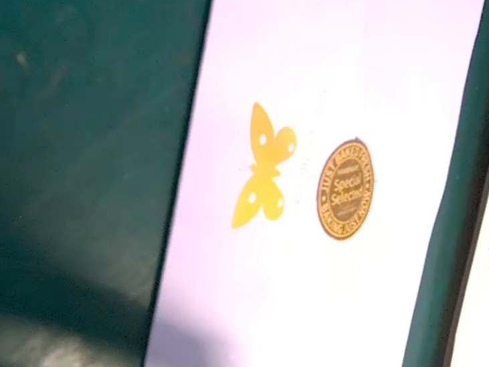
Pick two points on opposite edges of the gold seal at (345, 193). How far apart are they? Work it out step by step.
Actual span ≈ 2.5 cm
Edge pixels: (341, 239), (350, 141)
Span in pixels = sqrt((350 - 341)^2 + (239 - 141)^2) = 98 px
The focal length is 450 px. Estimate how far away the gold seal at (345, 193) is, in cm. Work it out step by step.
Distance from the camera = focal length * actual span / span in pixels = 450 * 2.5 / 98 = 11.5 cm
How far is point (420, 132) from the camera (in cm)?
13.9
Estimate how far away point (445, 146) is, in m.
0.15
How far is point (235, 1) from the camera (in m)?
0.09
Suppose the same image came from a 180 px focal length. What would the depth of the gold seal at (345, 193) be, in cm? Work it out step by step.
Distance from the camera = focal length * actual span / span in pixels = 180 * 2.5 / 98 = 4.6 cm
